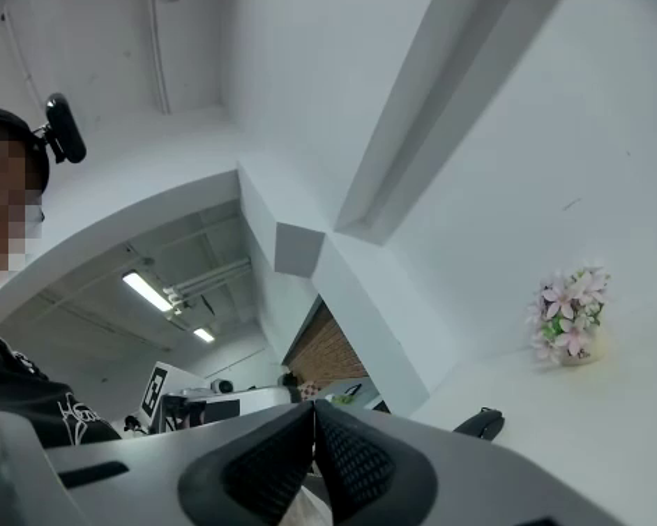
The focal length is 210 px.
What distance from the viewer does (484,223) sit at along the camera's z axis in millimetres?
505

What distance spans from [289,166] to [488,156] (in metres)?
0.803

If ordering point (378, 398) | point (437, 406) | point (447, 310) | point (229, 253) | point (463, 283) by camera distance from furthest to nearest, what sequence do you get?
1. point (229, 253)
2. point (378, 398)
3. point (447, 310)
4. point (463, 283)
5. point (437, 406)

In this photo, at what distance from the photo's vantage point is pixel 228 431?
0.197 feet

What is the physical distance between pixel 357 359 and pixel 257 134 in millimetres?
1650

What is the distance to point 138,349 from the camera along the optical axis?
3.783 m

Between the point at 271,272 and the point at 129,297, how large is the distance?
109.52 inches

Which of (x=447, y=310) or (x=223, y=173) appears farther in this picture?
(x=223, y=173)

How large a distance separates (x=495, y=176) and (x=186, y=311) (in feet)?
13.729

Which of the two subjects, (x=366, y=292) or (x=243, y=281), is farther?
(x=243, y=281)

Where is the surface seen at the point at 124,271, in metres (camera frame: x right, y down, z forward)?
(-2.439, 0.013, 1.929)

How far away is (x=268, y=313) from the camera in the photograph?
3.343m

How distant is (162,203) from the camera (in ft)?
3.050

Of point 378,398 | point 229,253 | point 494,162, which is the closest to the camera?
point 494,162

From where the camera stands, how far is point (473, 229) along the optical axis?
21.21 inches

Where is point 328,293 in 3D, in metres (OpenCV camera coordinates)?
(0.000, 0.152, 1.041)

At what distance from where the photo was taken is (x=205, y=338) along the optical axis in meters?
4.401

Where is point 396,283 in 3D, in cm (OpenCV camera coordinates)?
(26.4, 7.7, 79.4)

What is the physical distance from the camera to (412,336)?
692 mm

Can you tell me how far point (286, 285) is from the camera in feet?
6.187

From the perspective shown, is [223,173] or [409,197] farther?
[223,173]

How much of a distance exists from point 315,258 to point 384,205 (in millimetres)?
398

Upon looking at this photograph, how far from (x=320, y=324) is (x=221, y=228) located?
182.0 centimetres
